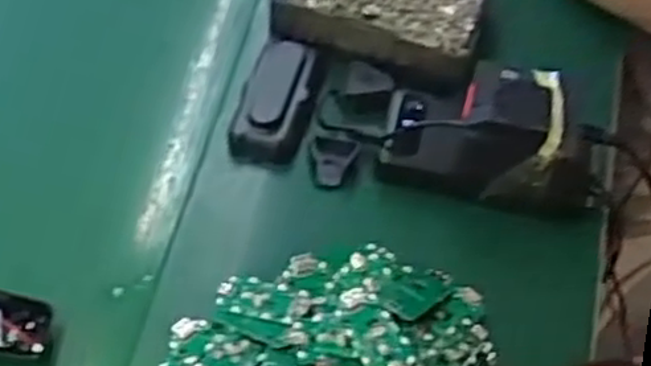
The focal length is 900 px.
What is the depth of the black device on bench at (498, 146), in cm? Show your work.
Edges: (386, 125), (591, 150)
Real size ≈ 14.9 cm
Apparent size = √((591 - 386)² + (150 - 125)²) = 207 px
Depth = focal length × real size / apparent size = 900 × 14.9 / 207 = 64.8 cm
